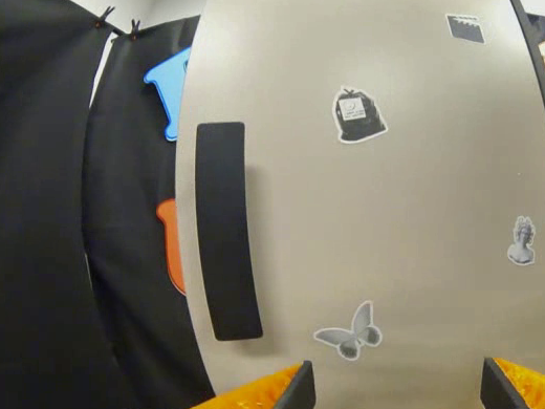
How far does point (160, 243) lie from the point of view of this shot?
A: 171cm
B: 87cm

B

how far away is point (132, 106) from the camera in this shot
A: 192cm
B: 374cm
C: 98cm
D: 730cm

C

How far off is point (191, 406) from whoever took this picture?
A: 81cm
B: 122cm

A

